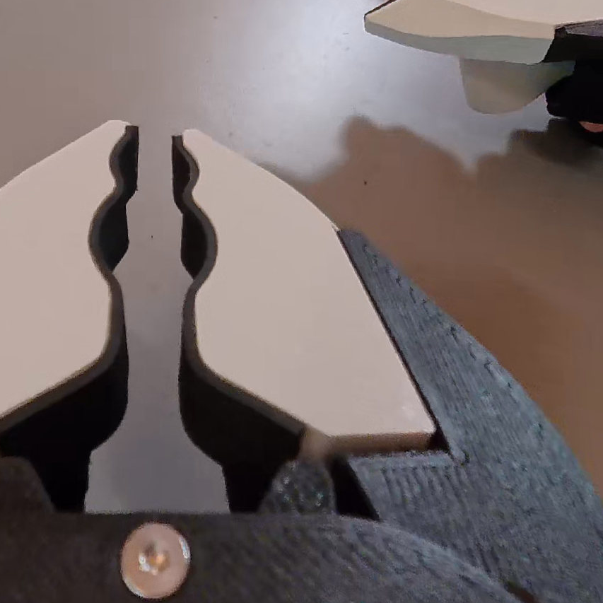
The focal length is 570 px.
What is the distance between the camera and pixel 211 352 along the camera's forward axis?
76mm

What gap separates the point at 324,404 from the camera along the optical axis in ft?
0.243

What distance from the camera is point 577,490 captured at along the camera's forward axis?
0.073 metres

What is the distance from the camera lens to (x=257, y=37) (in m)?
0.247

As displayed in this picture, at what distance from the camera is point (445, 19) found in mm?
184

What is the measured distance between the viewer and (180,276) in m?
0.189

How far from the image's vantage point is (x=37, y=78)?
0.635 feet
